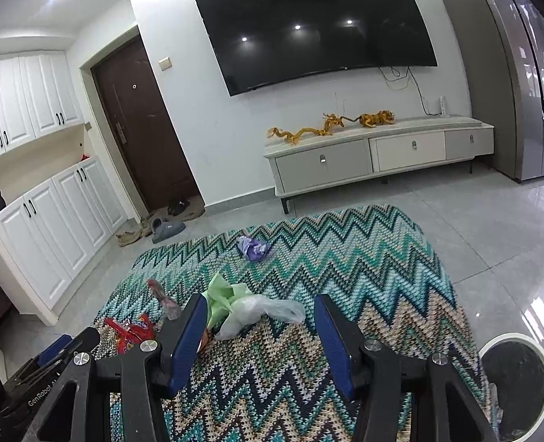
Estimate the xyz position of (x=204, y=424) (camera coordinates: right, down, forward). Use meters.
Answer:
(-0.064, 0.197, 0.164)

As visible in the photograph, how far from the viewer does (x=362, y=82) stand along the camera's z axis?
1388mm

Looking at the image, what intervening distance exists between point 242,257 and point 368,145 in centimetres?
124.4

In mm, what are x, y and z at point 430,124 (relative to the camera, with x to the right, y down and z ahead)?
(1056, -656, 1247)

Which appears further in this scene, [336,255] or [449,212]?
[449,212]

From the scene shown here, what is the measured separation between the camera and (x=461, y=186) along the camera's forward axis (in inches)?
49.06

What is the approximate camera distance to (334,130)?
1.458 meters

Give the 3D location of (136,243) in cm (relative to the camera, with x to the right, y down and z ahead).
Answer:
(-121.7, 18.2, 190.8)

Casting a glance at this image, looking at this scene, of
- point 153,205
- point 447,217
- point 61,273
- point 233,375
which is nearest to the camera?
point 233,375

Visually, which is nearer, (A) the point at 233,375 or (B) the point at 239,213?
(A) the point at 233,375

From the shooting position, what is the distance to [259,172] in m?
1.732

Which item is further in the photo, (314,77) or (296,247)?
(314,77)

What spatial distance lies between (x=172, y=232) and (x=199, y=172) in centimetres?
51.6

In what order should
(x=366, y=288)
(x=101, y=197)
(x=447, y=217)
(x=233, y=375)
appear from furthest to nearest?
(x=101, y=197), (x=447, y=217), (x=366, y=288), (x=233, y=375)

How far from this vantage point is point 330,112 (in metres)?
1.501

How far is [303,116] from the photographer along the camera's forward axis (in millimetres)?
1521

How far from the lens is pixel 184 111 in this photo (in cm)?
150.7

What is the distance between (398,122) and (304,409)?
1736 mm

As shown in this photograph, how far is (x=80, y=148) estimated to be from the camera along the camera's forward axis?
6.247ft

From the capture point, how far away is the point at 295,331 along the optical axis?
0.247m

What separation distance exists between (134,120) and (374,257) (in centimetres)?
262.0

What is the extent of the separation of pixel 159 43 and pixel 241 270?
1.799 metres

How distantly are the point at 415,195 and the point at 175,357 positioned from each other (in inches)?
62.20
